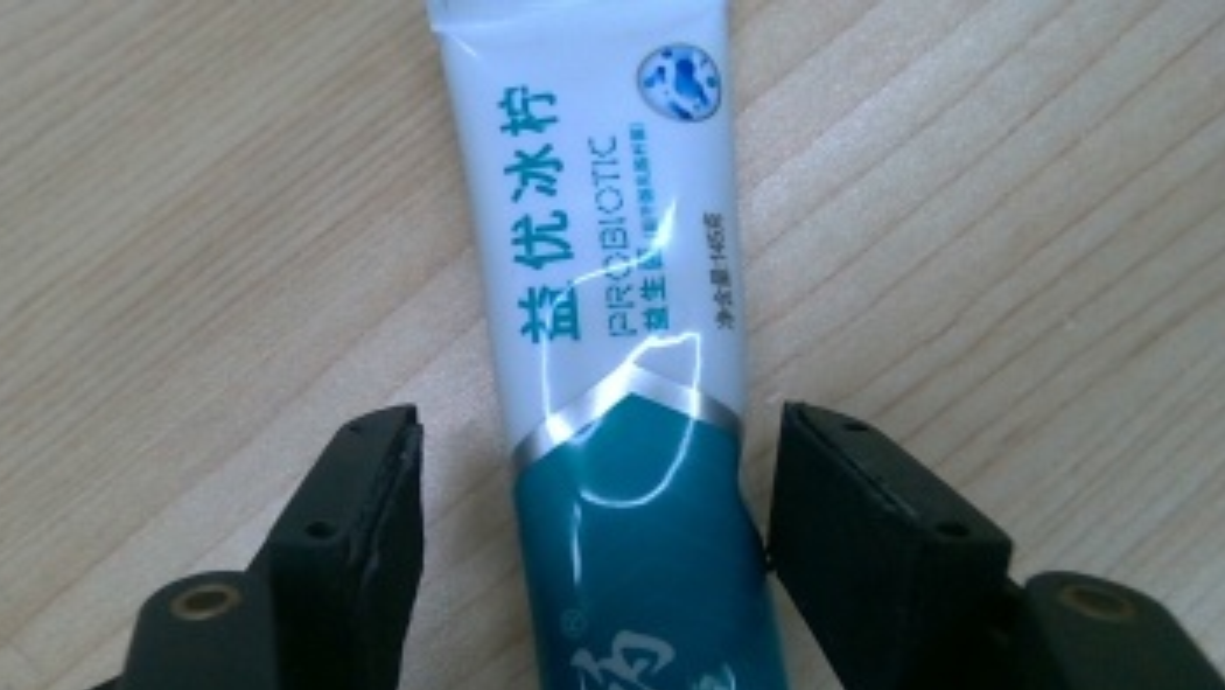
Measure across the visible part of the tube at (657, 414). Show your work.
Real size ≈ 3.3 cm
Opposite edges: (507, 429), (744, 406)
Apparent size = √((744 - 507)² + (429 - 406)²) = 238 px
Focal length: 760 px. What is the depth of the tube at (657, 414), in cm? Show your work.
Distance from the camera = focal length · real size / apparent size = 760 · 3.3 / 238 = 10.5 cm
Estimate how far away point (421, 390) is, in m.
0.12
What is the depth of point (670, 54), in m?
0.11
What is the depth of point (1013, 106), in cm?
11.6
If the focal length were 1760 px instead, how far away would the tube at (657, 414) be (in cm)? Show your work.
Distance from the camera = focal length · real size / apparent size = 1760 · 3.3 / 238 = 24.4 cm
